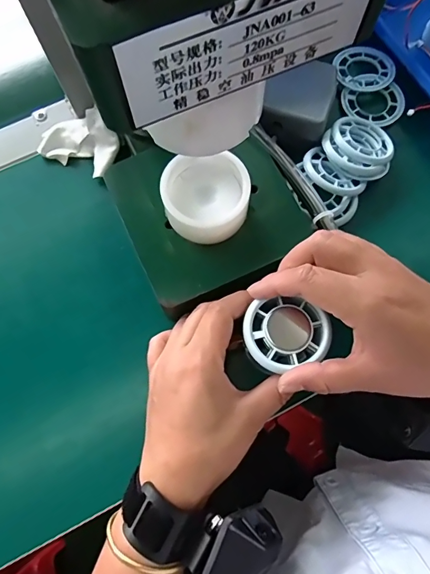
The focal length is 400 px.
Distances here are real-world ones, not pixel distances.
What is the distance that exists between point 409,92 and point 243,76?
1.066 ft

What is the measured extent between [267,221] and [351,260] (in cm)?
8.0

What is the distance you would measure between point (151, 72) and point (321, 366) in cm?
18.8

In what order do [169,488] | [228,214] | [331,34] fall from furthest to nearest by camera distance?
1. [228,214]
2. [169,488]
3. [331,34]

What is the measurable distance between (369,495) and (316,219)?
20.5cm

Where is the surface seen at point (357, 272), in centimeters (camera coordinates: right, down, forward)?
(8.3, -0.8, 23.4)

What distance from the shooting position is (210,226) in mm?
274

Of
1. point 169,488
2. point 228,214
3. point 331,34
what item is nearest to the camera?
point 331,34

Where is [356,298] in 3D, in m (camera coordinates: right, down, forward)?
(0.078, 0.006, 0.223)

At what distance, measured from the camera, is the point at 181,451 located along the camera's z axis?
232mm

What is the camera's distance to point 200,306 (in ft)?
0.910

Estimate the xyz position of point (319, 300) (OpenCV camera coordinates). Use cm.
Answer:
(6.0, 0.8, 23.1)

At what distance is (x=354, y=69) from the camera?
0.393m

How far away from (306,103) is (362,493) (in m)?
0.312

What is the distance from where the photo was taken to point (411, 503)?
265mm

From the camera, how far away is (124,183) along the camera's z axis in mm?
298

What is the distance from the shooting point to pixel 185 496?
22.8 centimetres

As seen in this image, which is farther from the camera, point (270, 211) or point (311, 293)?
point (270, 211)

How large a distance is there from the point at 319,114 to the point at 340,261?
0.160 meters

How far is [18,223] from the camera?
1.139ft

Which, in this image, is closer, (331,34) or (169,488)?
(331,34)

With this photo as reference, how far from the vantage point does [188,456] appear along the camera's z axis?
231mm

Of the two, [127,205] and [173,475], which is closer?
[173,475]
